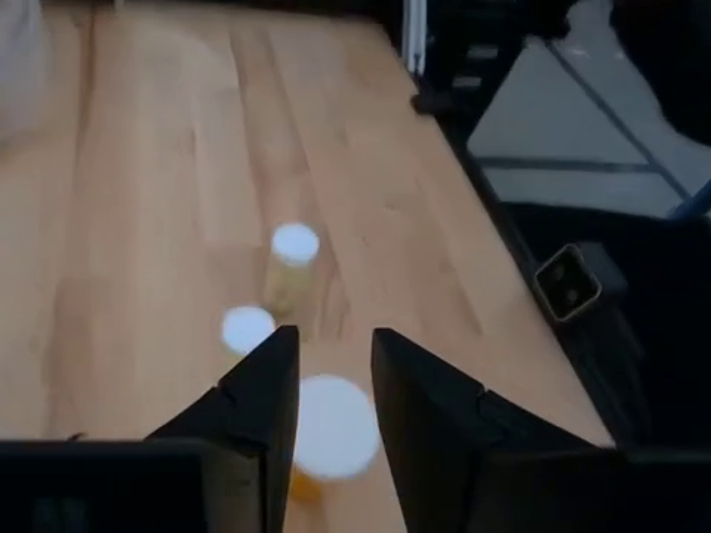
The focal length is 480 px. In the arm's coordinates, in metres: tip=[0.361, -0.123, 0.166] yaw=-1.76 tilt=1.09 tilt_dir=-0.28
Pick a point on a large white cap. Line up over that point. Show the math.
Large white cap: pixel (334, 427)
Spot straight below the gripper: below the picture
Offset right in the picture ≈ 0.024 m
Offset up in the picture ≈ 0.033 m
Picture right, in the arm's axes = (cos(yaw), sin(yaw)) = (cos(-1.76), sin(-1.76)) = (-0.188, -0.982)
Picture up, in the arm's axes = (-sin(yaw), cos(yaw)) = (0.982, -0.188)
Move = offset right × picture right + offset up × picture up = 0.024 × (-0.188, -0.982) + 0.033 × (0.982, -0.188) = (0.028, -0.030) m
Target = tip + move = (0.361, -0.123) + (0.028, -0.030) = (0.389, -0.153) m
Distance to move = √(0.028² + (-0.030)²) = 0.041 m
Already lined up (within 0.02 m)? 0.041 ≥ 0.02, so no
